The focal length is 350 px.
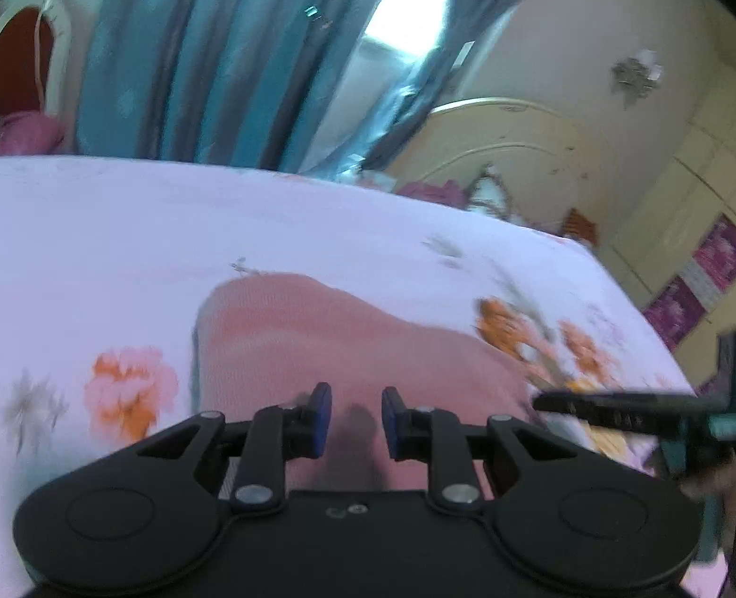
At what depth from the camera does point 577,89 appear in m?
1.254

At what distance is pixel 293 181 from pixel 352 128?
943 millimetres

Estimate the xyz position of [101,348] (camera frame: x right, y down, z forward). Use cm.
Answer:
(-15.1, 2.7, 15.6)

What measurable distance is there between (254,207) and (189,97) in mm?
875

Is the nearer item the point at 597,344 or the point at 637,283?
the point at 597,344

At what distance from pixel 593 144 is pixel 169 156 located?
200.0 centimetres

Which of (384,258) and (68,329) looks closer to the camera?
(68,329)

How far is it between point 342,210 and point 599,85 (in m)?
1.795

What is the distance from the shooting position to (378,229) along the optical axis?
1.228ft

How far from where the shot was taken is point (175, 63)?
2.473 ft

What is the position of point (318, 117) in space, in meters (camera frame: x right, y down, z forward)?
(-0.151, -0.576, 1.003)

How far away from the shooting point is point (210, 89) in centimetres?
86.8

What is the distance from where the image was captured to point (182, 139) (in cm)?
93.8

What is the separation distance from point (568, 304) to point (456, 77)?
1109 millimetres

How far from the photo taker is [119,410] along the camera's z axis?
0.463ft

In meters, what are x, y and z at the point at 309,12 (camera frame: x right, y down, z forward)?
(-0.159, -0.832, 0.757)

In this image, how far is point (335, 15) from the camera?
78.6cm

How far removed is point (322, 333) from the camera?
0.647ft

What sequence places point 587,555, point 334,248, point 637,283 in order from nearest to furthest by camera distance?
point 587,555
point 334,248
point 637,283

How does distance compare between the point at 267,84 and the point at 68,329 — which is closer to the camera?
the point at 68,329

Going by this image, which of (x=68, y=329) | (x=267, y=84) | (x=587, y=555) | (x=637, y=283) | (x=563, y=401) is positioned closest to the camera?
(x=587, y=555)

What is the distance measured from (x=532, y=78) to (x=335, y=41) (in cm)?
89.3

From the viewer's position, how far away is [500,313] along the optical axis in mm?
373
